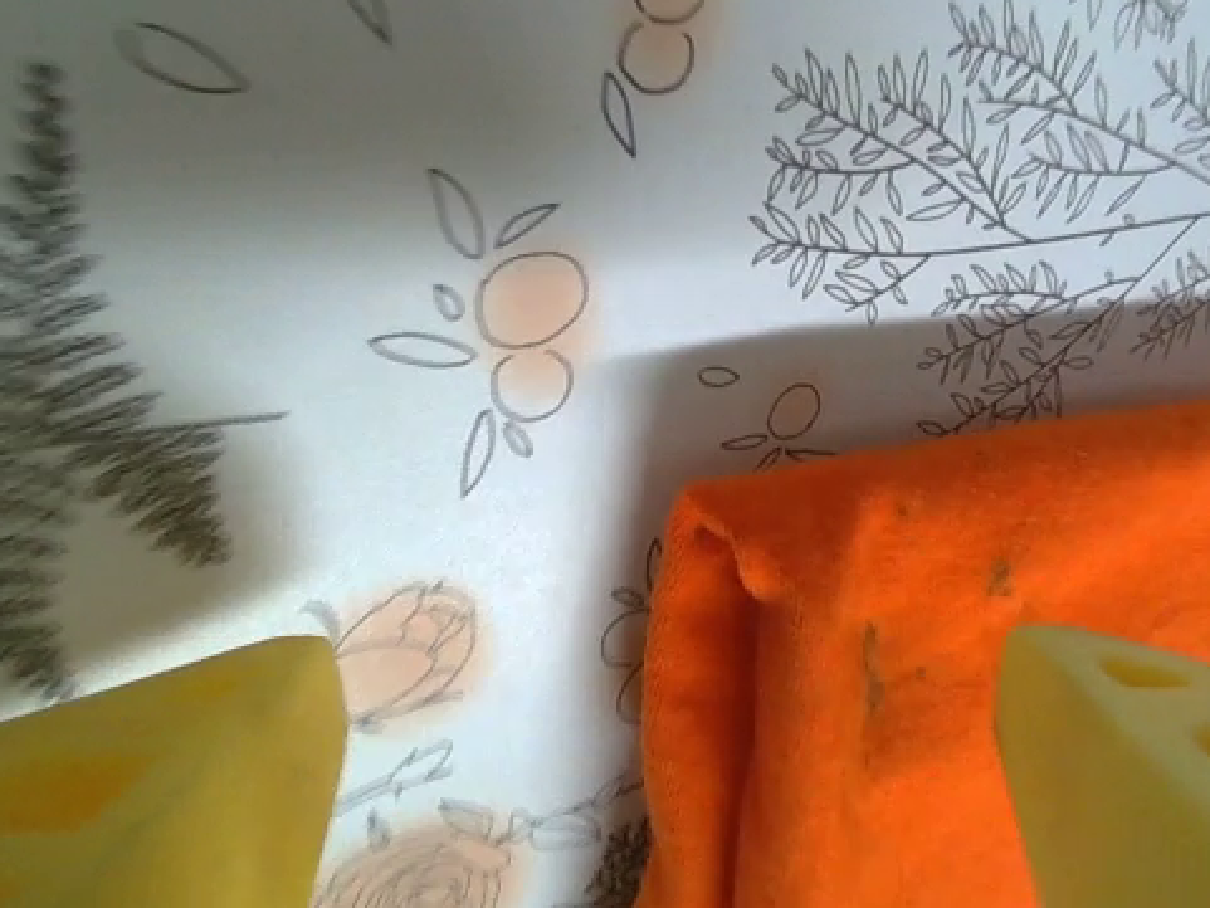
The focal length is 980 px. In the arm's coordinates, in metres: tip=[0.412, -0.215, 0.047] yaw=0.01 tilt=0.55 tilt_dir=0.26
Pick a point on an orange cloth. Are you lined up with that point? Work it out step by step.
Orange cloth: at (836, 604)
Where the gripper would land: (544, 537)
Offset right in the picture ≈ 0.025 m
Offset up in the picture ≈ -0.003 m
Picture right, in the arm's axes = (cos(yaw), sin(yaw)) = (cos(0.01), sin(0.01)) = (1.000, 0.010)
Picture up, in the arm's axes = (-sin(yaw), cos(yaw)) = (-0.010, 1.000)
Move = offset right · picture right + offset up · picture up = 0.025 · (1.000, 0.010) + (-0.003) · (-0.010, 1.000) = (0.025, -0.003) m
New position = tip + move = (0.412, -0.215) + (0.025, -0.003) = (0.437, -0.218) m
Distance to move = √(0.025² + (-0.003)²) = 0.025 m
Lined up (within 0.02 m)? 0.025 ≥ 0.02, so no
